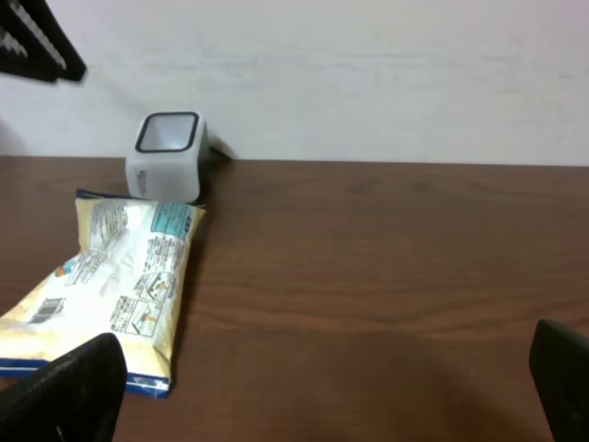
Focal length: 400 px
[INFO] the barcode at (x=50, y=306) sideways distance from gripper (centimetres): left: 20.0
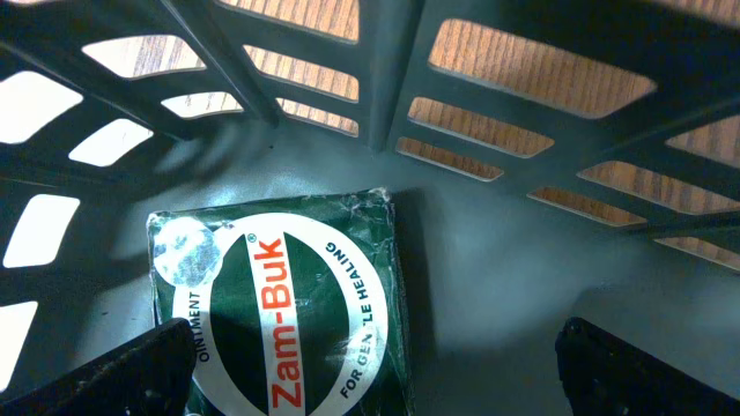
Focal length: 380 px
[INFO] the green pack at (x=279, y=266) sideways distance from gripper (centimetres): left: 2.3
